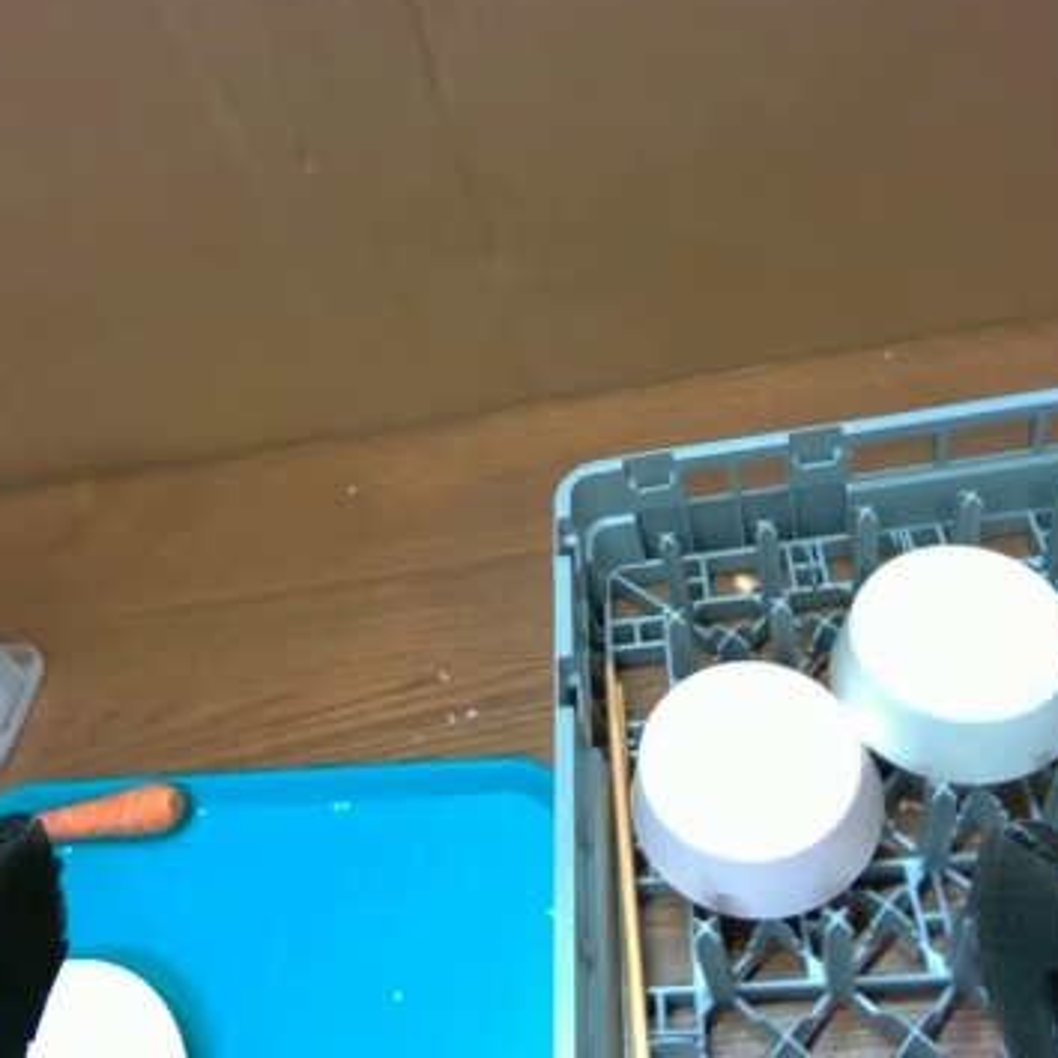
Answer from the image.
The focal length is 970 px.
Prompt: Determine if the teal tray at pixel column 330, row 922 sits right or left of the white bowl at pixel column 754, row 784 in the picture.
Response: Left.

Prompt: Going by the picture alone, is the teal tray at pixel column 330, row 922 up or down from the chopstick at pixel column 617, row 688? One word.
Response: Down.

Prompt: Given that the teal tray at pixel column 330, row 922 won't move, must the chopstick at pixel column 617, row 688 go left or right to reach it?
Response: Left.

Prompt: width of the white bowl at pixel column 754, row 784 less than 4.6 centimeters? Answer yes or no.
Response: No.

